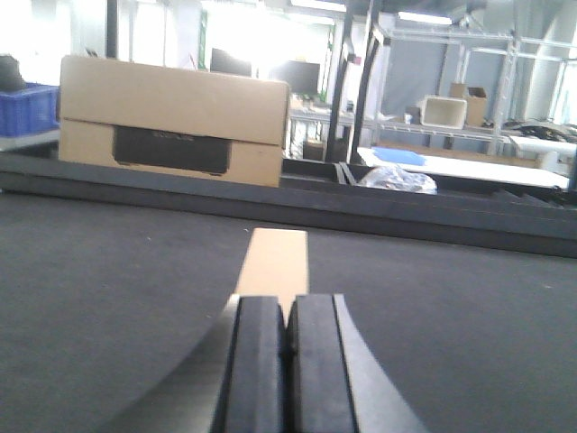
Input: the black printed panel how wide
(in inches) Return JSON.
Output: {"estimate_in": 2.9}
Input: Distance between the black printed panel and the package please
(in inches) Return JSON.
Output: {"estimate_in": 25.1}
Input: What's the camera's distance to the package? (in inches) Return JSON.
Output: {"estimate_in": 15.1}
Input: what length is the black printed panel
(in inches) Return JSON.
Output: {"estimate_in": 9.7}
